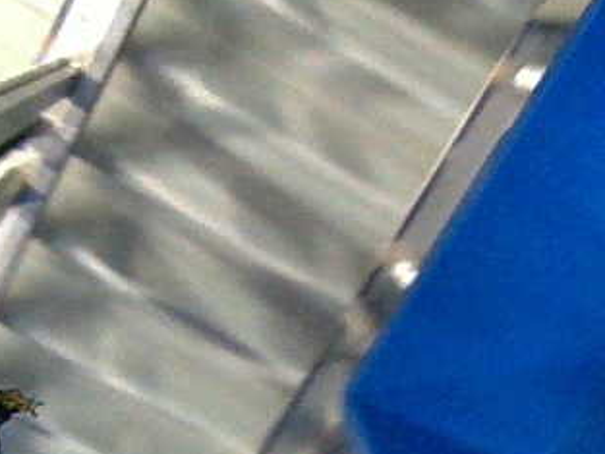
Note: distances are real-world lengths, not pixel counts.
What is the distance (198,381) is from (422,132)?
0.43 m

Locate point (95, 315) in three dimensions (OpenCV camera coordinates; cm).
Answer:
(-27.1, 11.7, 99.5)

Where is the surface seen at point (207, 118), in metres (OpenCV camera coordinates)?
(-0.115, -0.130, 0.935)

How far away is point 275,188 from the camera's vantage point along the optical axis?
955 millimetres

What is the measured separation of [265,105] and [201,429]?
443 mm

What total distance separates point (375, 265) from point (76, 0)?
47.5cm

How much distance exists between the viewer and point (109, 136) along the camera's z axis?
0.94 meters

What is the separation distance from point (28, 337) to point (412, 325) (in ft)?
2.15

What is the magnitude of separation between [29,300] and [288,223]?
353 millimetres

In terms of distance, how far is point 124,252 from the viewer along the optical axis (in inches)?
38.36

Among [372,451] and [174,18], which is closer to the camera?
[372,451]

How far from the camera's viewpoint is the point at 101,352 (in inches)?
39.66

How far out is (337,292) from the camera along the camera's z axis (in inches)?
38.68

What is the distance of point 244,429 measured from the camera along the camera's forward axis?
103.0 cm

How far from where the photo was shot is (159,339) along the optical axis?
1.00 metres

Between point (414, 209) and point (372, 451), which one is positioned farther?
point (414, 209)

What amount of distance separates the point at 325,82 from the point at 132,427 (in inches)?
20.77

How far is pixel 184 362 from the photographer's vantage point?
101.0 centimetres

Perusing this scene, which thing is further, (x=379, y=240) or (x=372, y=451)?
(x=379, y=240)

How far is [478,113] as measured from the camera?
919 mm

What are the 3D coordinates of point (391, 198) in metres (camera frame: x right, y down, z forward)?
(0.108, -0.035, 0.951)
